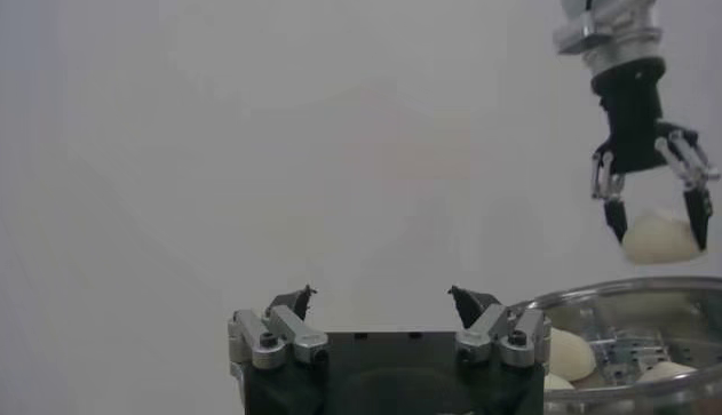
camera-to-pale bun near (661, 239) distance (metres):
0.36
the spot at pixel (513, 164) camera depth (metres):
0.66
the spot at pixel (132, 273) to the pale bun near (661, 239) dist (metres):
0.75
lens-to-spot at pixel (320, 71) distance (metres):
0.66
